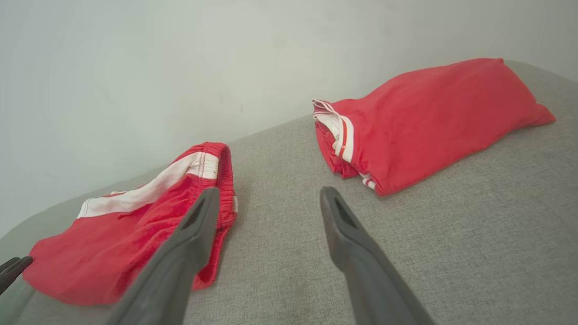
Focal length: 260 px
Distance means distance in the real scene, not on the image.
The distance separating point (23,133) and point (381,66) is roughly 80.4 cm.
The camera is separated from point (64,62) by 46.9 cm.
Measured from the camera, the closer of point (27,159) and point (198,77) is point (198,77).
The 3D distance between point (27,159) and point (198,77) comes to 50.2 cm.
